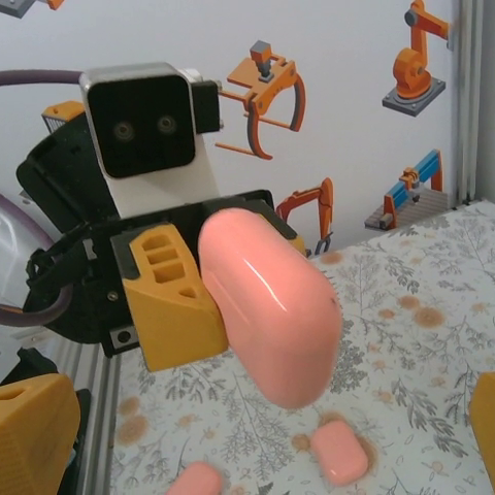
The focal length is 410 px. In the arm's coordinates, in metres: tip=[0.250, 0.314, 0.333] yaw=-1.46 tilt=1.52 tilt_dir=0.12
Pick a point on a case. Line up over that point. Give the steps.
Case: pixel (271, 304)
Spot straight below the gripper: below the picture
Offset right in the picture: about 0.002 m
Offset up in the picture: about 0.014 m
Picture right, in the arm's axes = (cos(yaw), sin(yaw)) = (cos(-1.46), sin(-1.46)) = (0.111, -0.994)
Picture up, in the arm's axes = (-sin(yaw), cos(yaw)) = (0.994, 0.111)
Move = offset right * picture right + offset up * picture up = 0.002 * (0.111, -0.994) + 0.014 * (0.994, 0.111) = (0.014, 0.000) m
Goal = tip + move = (0.250, 0.314) + (0.014, 0.000) = (0.264, 0.314) m
Length of the move = sqrt(0.014^2 + 0.000^2) = 0.014 m
Lined up before the move (within 0.02 m)? 0.014 < 0.02, so yes
